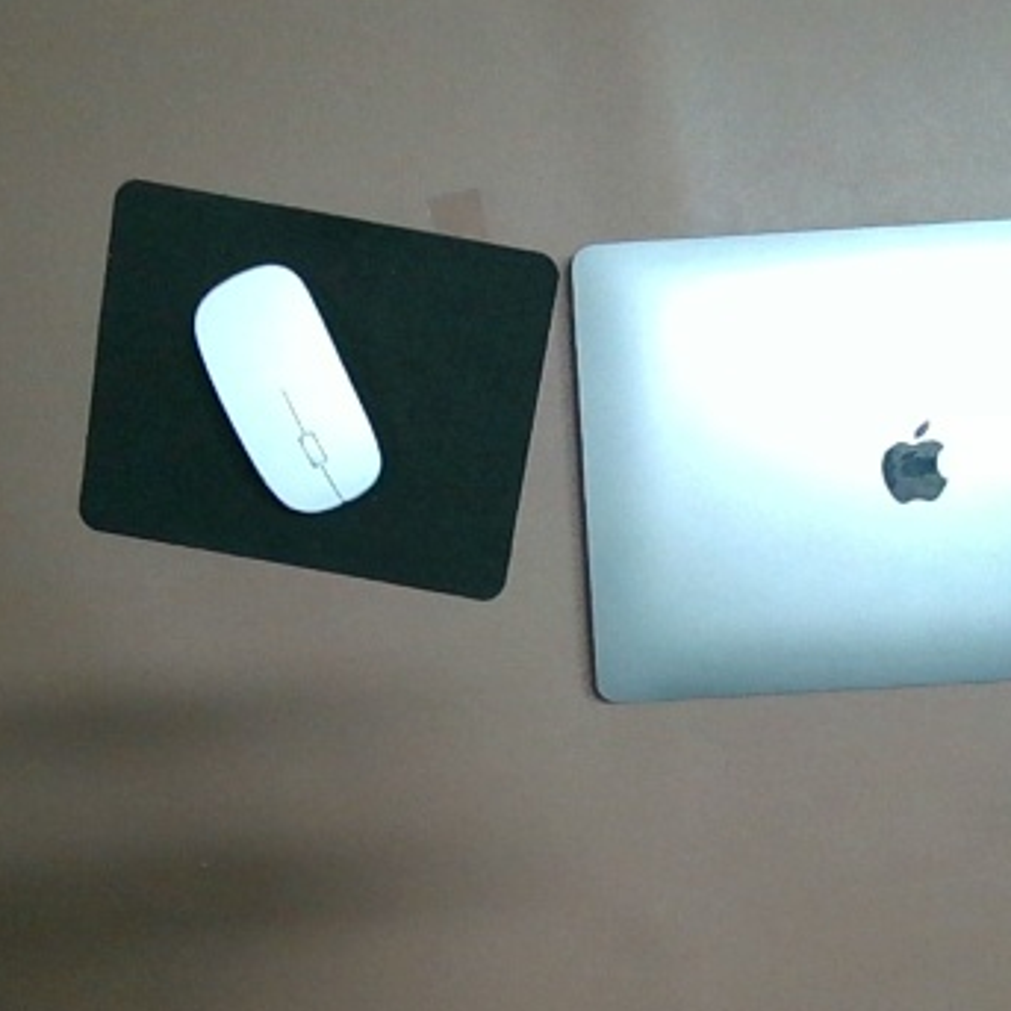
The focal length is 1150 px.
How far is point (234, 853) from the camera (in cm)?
57.1
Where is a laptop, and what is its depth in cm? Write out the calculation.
Position in the image: (932, 452)
Edge pixels: (905, 229), (932, 682)
Span in pixels = sqrt((932 - 905)**2 + (682 - 229)**2) = 454 px
True span ~ 20.9 cm
Distance = focal length * true span / span in pixels = 1150 * 20.9 / 454 = 52.9 cm
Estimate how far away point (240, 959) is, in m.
0.58
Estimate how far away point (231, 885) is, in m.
0.57
